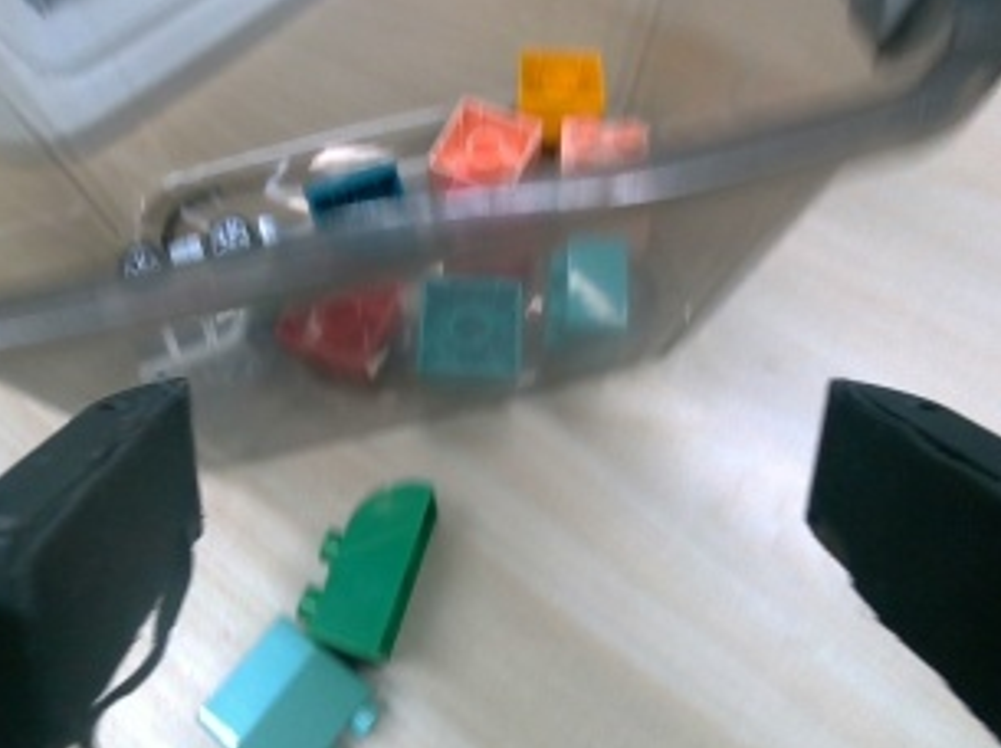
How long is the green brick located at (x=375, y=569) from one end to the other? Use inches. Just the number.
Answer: 1.9
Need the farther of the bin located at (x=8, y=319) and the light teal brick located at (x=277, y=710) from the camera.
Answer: light teal brick
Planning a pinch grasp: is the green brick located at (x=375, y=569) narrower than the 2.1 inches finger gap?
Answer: Yes
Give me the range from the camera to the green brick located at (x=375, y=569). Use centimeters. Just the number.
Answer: 18.9
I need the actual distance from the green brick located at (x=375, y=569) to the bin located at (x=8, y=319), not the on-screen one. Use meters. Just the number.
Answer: 0.110
